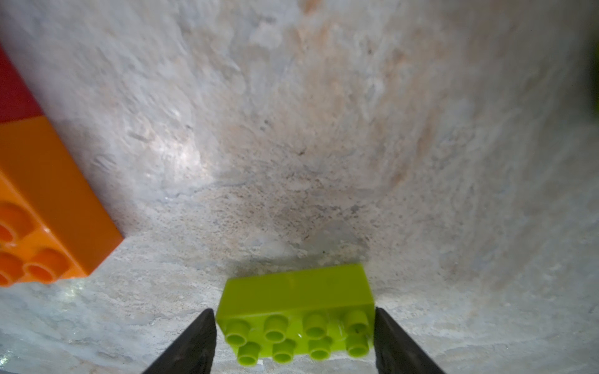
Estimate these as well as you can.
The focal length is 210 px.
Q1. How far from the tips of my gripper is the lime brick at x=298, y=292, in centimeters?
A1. 1.6 centimeters

